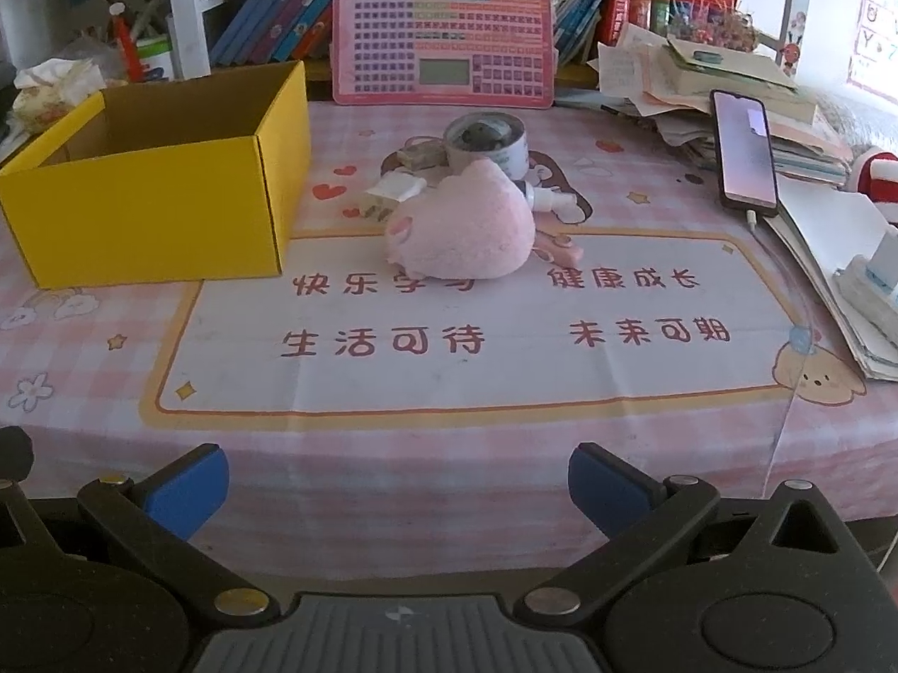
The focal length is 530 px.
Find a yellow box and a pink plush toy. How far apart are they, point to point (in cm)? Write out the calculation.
Yellow box: at (179, 178), depth ≈ 34.5 cm
Pink plush toy: at (474, 226), depth ≈ 35.7 cm
Difference across the image ≈ 21.1 cm
Depth difference = 35.7 - 34.5 = 1.2 cm
Total distance = sqrt(difference across the image^2 + depth difference^2) = sqrt(21.1^2 + 1.2^2) = 21.1 cm
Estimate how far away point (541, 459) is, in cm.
28.2
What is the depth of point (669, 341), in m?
0.346
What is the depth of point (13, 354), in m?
0.344
